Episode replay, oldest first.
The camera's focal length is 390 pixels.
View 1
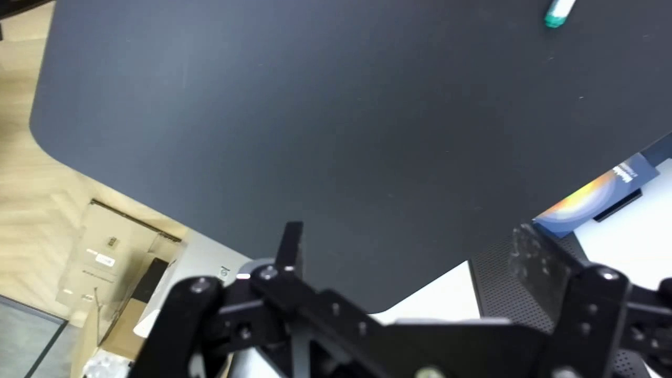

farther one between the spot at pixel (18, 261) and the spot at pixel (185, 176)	The spot at pixel (18, 261)
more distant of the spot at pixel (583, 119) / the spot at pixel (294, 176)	The spot at pixel (294, 176)
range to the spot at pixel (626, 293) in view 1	107 mm
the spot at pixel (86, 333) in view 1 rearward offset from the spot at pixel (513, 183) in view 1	1420 mm
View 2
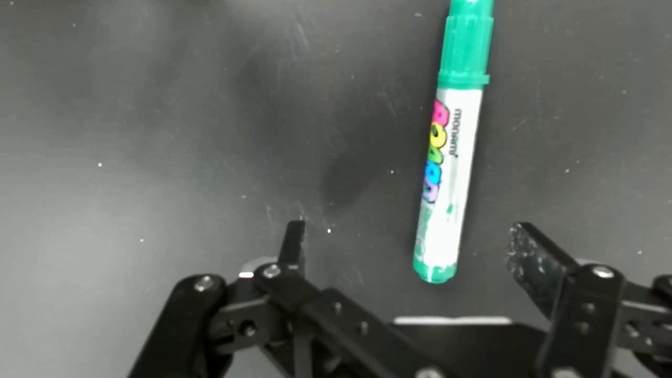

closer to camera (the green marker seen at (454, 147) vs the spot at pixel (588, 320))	The spot at pixel (588, 320)
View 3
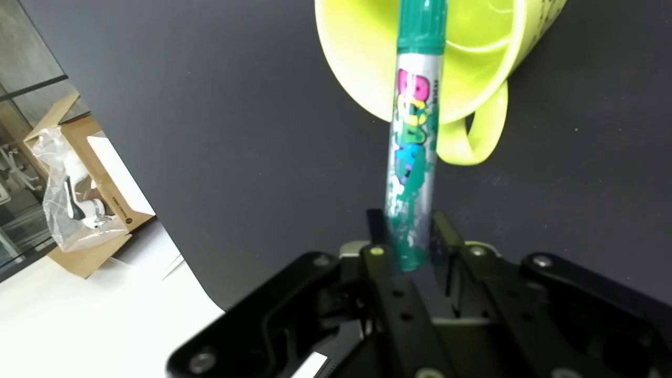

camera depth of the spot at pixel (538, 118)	234 mm
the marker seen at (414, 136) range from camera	150 mm
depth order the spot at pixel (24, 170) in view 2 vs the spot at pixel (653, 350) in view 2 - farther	The spot at pixel (24, 170) in view 2
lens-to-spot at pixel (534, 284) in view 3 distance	113 mm
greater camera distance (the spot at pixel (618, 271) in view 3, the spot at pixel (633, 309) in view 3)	The spot at pixel (618, 271) in view 3
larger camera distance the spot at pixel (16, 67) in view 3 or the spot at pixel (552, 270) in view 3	The spot at pixel (16, 67) in view 3
